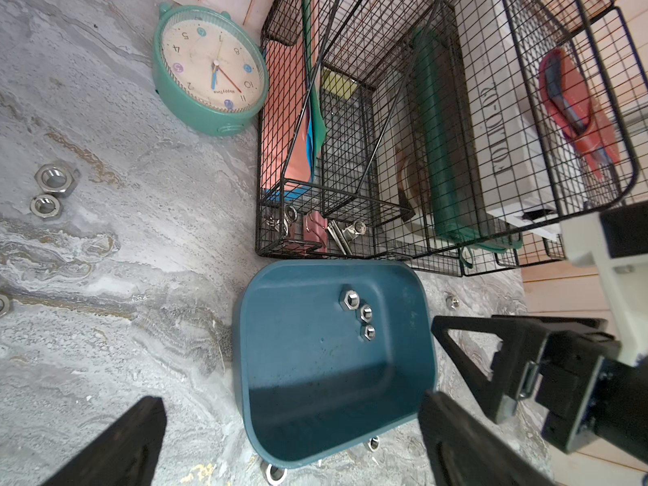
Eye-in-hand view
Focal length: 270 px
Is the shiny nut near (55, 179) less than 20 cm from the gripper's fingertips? no
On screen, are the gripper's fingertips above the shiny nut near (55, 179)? no
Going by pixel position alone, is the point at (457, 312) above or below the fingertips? above
